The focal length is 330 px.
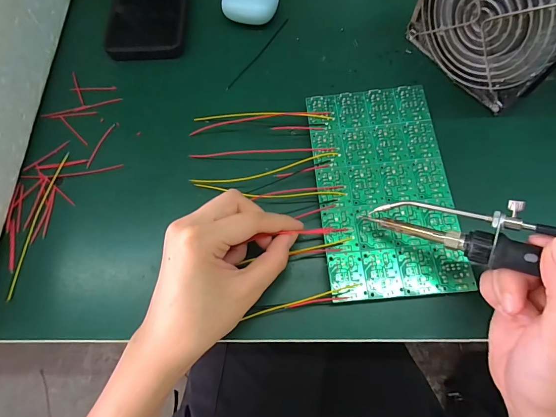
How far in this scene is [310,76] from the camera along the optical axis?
1.035 ft

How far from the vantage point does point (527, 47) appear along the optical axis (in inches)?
9.16

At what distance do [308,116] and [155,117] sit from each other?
14.5 cm

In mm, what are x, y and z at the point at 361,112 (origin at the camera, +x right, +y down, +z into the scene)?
(72, -83, 283)

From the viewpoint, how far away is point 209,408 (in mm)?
334

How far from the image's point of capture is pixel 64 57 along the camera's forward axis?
33.8cm

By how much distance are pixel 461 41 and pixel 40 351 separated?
4.270ft

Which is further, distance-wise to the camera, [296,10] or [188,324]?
[296,10]

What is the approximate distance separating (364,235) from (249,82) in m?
0.183

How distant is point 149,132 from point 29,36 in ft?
0.461

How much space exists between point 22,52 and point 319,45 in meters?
0.274

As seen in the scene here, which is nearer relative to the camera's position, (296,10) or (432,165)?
(432,165)

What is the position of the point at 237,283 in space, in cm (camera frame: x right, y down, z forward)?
(-2.5, 4.7, 20.8)

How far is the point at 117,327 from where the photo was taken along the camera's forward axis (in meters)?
0.256

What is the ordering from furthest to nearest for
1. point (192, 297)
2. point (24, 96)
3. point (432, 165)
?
point (24, 96)
point (432, 165)
point (192, 297)

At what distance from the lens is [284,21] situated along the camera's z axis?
33.3 centimetres

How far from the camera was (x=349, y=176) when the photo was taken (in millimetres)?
266

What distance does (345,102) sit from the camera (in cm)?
28.7

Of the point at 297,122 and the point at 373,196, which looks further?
the point at 297,122

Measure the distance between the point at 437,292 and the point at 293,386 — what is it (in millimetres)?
211

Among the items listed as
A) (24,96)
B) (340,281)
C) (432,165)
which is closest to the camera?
(340,281)

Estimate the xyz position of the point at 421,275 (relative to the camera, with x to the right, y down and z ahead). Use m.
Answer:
(0.103, 0.048, 0.239)

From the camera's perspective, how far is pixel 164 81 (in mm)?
319
